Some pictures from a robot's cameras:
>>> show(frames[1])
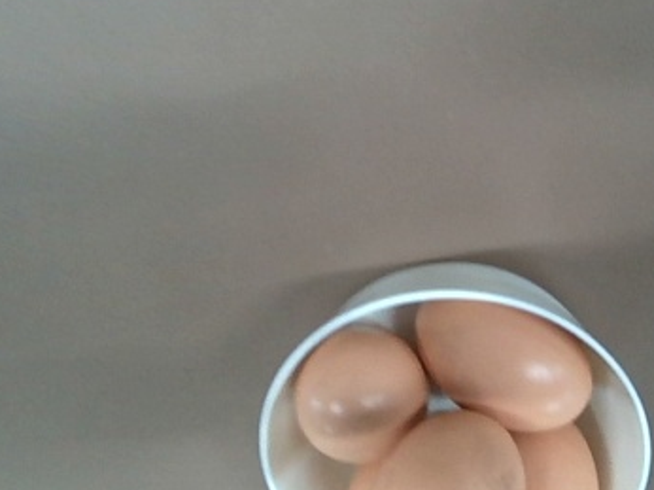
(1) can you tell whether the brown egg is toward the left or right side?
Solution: Right.
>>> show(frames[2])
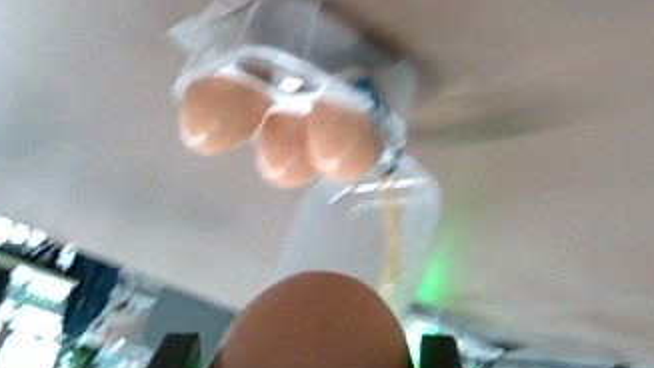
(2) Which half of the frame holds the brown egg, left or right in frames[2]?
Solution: Left.
